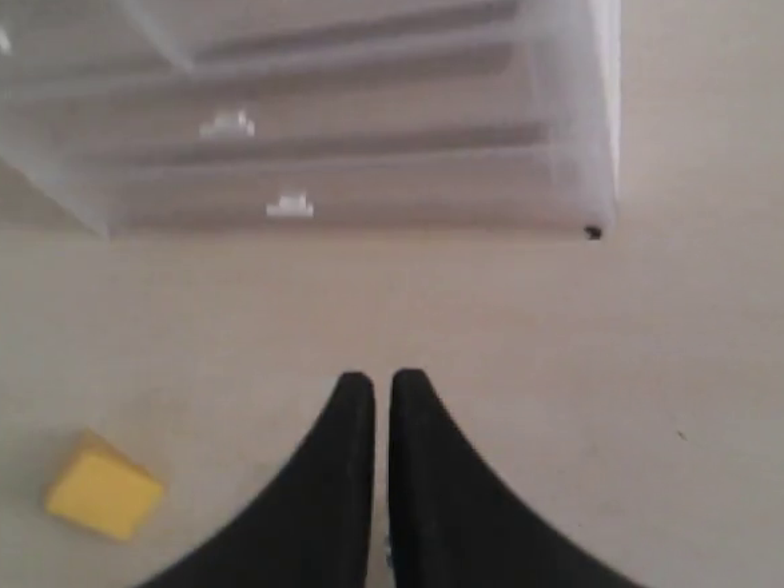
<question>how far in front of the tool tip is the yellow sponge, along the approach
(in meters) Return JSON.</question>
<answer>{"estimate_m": 0.166}</answer>
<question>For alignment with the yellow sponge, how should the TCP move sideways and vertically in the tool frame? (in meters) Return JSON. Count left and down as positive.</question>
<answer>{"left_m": 0.137, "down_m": 0.159}</answer>
